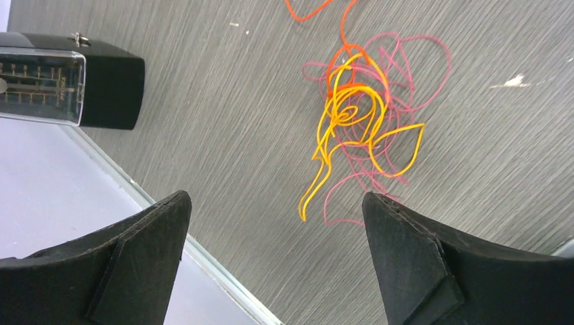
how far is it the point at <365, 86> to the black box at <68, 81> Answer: Roughly 0.295 m.
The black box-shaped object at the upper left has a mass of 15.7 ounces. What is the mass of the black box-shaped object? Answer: 15.7 ounces
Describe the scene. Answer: Yellow, pink and orange-red strings lie in a loose tangle on a grey, wood-grained surface. Two dark gripper fingers reach in from the lower left and lower right. At the upper left is a black box-shaped object with a see-through face, near a pale white or lavender surface.
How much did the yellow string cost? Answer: Can't tell from the photo.
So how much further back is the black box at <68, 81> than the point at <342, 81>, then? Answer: Roughly 0.039 m.
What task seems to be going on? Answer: The gripper seems to be about to pick up or untangle the strings.
